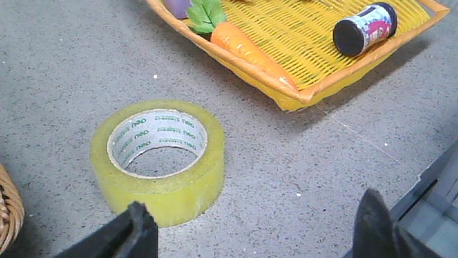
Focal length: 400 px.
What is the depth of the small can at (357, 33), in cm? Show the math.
Real size ≈ 8.7 cm
Opposite edges: (335, 45), (395, 13)
Size in the image = √((395 − 335)² + (45 − 13)²) = 68 px
Depth = focal length × real size / size in the image = 400 × 8.7 / 68 = 51.2 cm
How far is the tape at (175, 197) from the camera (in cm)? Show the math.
Real size ≈ 10.5 cm
Opposite edges: (91, 163), (223, 163)
Size in the image = 223 − 91 = 132 px
Depth = focal length × real size / size in the image = 400 × 10.5 / 132 = 31.8 cm
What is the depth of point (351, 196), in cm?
37.6
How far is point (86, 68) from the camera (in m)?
0.481
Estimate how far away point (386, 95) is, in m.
0.483
